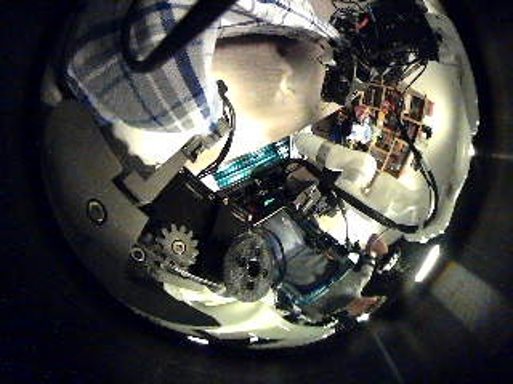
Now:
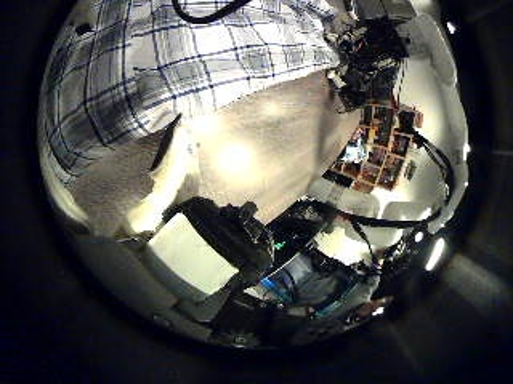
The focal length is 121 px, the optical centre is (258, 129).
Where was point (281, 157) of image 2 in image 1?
[252, 82]
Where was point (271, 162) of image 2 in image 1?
[242, 83]
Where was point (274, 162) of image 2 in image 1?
[246, 84]
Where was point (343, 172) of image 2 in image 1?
hidden
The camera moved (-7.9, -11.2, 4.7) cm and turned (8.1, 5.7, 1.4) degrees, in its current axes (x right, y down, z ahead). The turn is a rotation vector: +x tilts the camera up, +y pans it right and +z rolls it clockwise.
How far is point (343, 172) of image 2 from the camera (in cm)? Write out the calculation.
In image 1: hidden, so can't triangulate
Depth ≈ 208.8 cm
